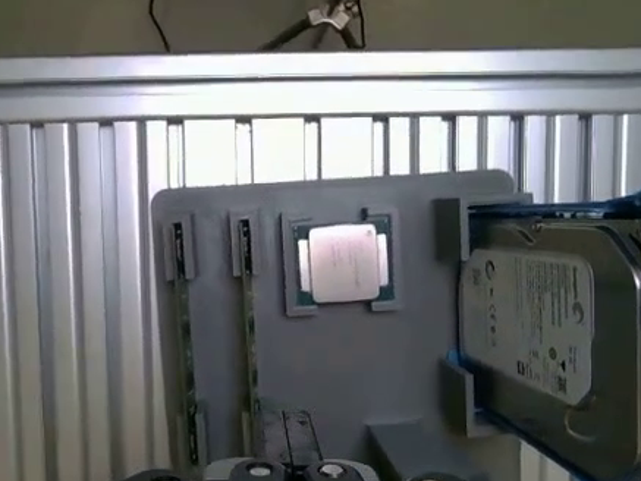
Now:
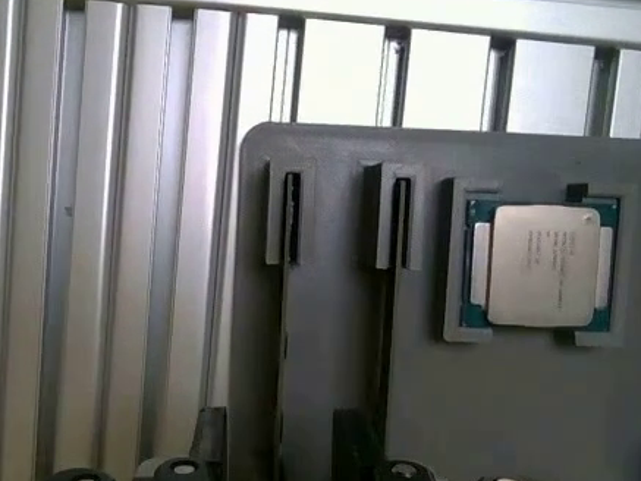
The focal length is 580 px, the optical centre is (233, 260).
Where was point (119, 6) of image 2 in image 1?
[65, 125]
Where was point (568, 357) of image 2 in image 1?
[374, 318]
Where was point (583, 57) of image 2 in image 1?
[364, 124]
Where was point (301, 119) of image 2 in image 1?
[187, 184]
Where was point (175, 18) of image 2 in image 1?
[101, 127]
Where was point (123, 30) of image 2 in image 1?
[69, 139]
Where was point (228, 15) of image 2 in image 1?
[134, 123]
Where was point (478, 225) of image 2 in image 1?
[300, 241]
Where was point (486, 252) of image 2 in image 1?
[307, 258]
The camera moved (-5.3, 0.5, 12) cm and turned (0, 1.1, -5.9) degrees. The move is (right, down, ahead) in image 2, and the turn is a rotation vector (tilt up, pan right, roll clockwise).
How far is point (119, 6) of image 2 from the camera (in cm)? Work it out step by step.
In image 1: (65, 125)
Lens distortion: small
Corrected for the turn = (65, 125) rotated by (0, -1.1, 5.9) degrees = (68, 107)
Shift in y = 107 - 6 = 101 px
Pixels from centre = 107 - 260 = -153 px
Depth = (focal length * move down - pixels from centre * move ahead) / shift = (580 * 0.5 - (-153) * 12) / 101 = (290 - (-1836)) / 101 = 2126 / 101 = 21.0 cm
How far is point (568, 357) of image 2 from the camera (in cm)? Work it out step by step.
In image 1: (374, 318)
Lens distortion: small
Corrected for the turn = (374, 318) rotated by (0, -1.1, 5.9) degrees = (356, 331)
Shift in x = 356 - 568 = -212 px
Pixels from centre = 356 - 233 = 123 px
Depth = (focal length * move right - pixels from centre * move ahead) / shift = (580 * (-5.3) - 123 * 12) / (-212) = (-3074 - 1476) / (-212) = -4550 / (-212) = 21.5 cm
